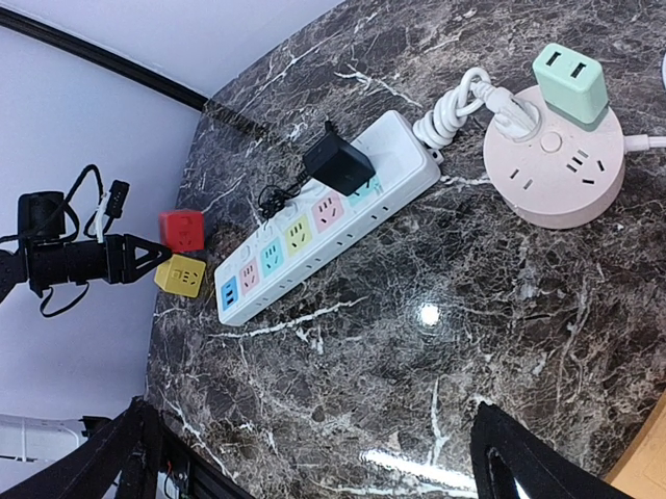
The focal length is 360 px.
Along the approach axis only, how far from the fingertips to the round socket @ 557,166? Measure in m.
0.129
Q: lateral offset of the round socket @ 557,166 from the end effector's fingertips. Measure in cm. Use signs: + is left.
-14.5
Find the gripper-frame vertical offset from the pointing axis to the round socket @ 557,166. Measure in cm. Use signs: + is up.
5.4
